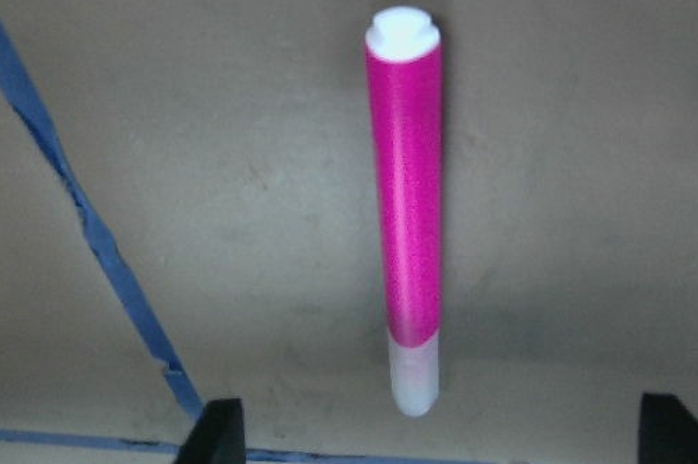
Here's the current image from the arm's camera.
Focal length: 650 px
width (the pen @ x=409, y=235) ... 1.5 cm
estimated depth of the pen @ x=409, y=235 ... 16.0 cm
